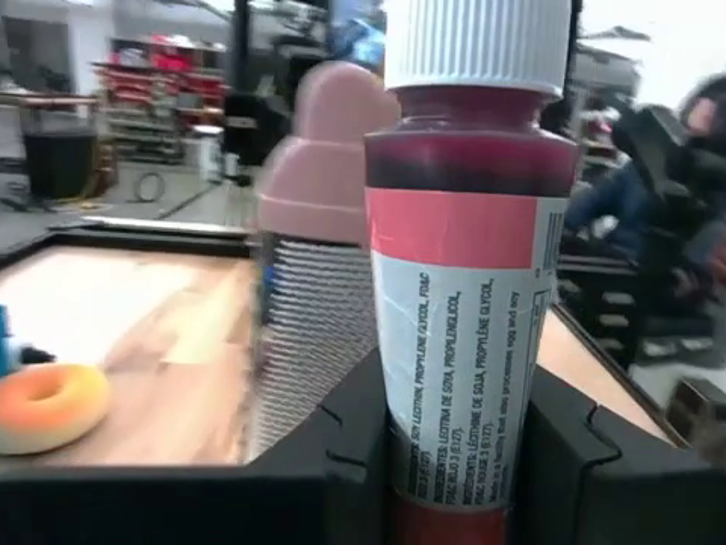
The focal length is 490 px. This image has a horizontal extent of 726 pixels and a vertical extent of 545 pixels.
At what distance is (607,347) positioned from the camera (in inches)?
31.89

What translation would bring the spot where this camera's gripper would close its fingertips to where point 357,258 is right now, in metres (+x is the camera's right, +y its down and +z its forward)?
(-0.020, -0.026, 0.104)

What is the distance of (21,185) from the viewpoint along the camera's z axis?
4128mm

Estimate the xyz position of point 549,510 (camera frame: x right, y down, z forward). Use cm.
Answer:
(2.6, 3.4, 6.7)

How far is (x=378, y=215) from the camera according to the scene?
0.071 m

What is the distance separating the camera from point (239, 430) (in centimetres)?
37.8

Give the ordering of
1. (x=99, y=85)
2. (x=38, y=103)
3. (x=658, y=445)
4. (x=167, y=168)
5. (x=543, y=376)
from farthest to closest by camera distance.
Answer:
(x=167, y=168) → (x=99, y=85) → (x=38, y=103) → (x=543, y=376) → (x=658, y=445)

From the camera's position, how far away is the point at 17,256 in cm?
68.4

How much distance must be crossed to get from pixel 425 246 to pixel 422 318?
0.40 inches

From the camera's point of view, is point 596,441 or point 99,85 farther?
point 99,85

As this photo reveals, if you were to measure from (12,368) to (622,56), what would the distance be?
182.44 inches

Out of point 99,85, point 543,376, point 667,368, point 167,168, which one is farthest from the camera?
point 167,168

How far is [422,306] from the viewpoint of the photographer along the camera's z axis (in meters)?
0.067

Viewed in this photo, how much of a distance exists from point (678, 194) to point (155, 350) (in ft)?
2.516

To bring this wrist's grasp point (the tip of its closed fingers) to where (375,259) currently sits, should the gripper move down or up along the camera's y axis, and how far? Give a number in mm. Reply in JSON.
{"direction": "up", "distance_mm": 22}

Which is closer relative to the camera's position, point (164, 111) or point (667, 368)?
point (667, 368)

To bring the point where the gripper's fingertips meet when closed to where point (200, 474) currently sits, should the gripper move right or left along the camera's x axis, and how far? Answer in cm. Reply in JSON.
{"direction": "left", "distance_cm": 3.0}

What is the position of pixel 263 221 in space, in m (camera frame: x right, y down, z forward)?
(-0.042, -0.022, 0.216)

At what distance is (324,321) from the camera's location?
219 mm

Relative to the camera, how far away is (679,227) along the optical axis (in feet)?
2.496

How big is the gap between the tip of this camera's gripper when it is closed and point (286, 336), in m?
0.127

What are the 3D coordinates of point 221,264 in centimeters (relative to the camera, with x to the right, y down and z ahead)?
(-20.6, -1.2, 73.9)

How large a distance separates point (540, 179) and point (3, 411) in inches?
15.53

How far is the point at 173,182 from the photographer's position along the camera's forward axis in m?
5.041

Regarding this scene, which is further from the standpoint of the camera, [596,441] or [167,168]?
[167,168]

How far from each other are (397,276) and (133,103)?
17.790 feet

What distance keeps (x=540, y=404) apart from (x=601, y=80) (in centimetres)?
475.2
